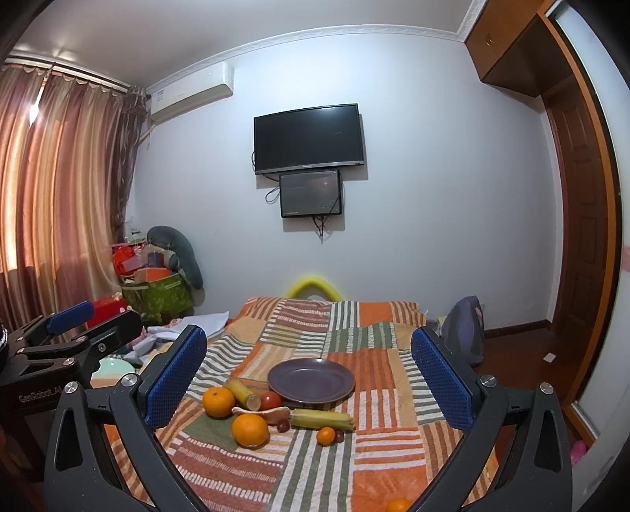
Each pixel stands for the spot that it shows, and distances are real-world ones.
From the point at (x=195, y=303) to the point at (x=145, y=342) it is 1.18 m.
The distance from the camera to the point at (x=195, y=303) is 1.89 m.
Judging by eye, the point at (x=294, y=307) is 0.89 m from the camera.
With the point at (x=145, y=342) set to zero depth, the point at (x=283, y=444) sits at -0.43 m.
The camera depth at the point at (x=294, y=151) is 1.46 m.
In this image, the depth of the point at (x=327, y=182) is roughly 1.46 m.
